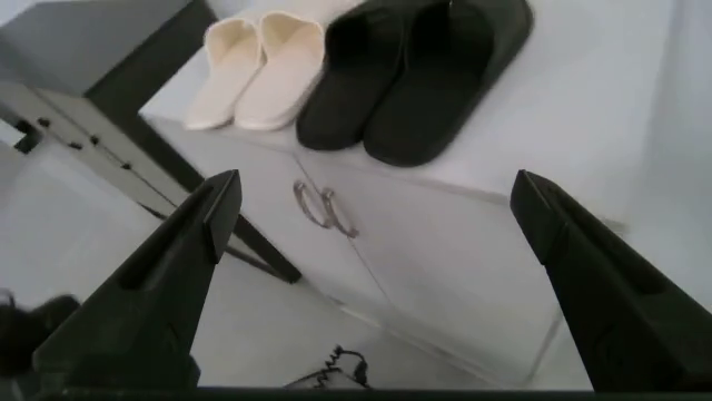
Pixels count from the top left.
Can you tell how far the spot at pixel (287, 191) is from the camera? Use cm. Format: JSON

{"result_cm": 46.6}

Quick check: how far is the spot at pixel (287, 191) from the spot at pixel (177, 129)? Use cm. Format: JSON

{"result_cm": 18.8}

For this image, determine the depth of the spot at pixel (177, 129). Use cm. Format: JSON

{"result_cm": 50.7}

